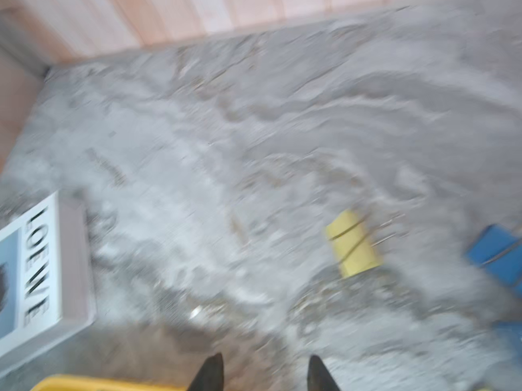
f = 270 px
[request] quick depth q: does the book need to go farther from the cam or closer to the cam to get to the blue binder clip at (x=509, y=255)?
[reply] closer
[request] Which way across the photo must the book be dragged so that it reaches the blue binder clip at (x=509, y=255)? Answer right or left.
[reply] right
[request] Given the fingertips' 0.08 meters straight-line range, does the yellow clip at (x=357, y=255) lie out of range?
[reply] Yes.
